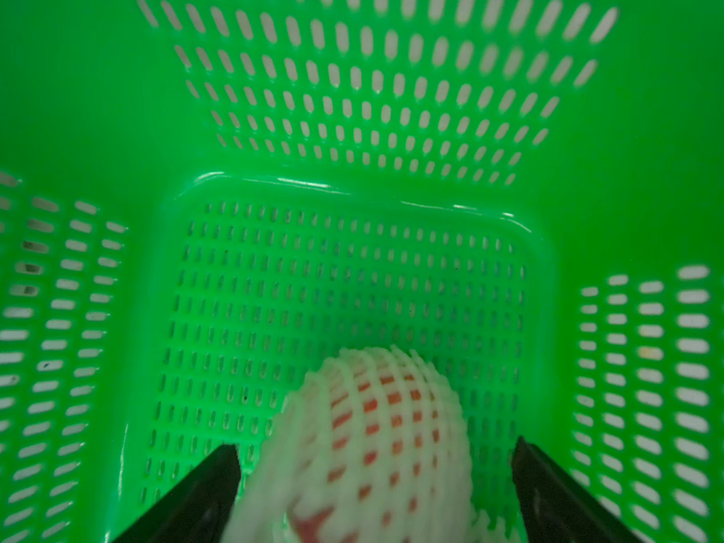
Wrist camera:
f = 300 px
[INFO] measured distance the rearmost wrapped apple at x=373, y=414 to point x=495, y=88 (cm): 11
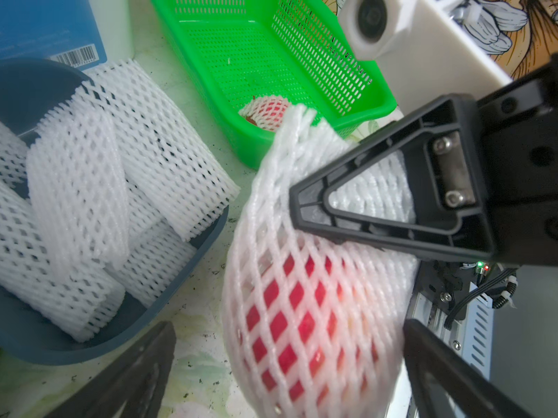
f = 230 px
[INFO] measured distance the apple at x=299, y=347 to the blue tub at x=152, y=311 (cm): 13
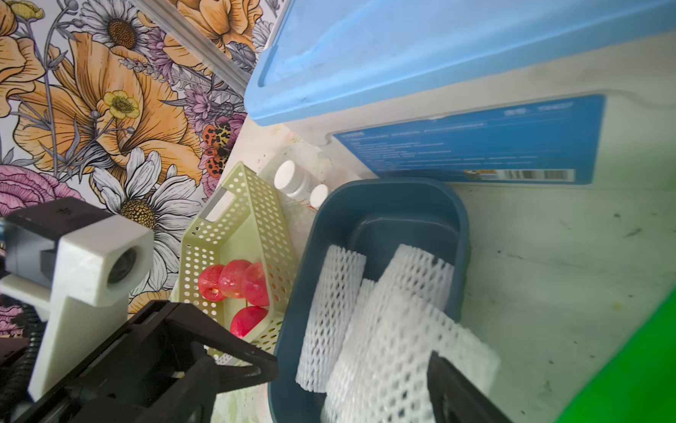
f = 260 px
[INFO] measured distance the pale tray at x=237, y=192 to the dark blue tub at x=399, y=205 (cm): 32
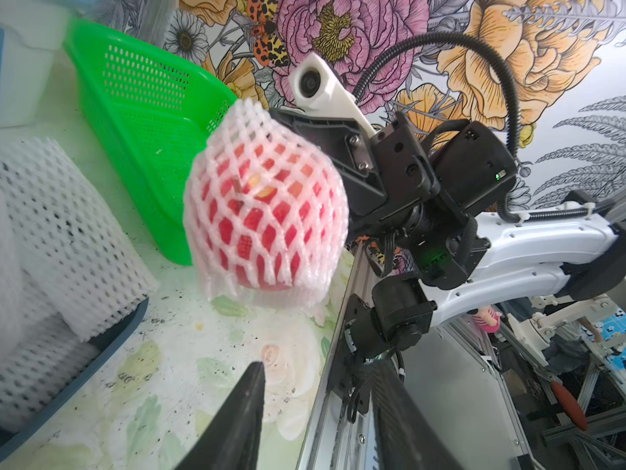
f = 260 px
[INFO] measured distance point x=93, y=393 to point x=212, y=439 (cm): 23
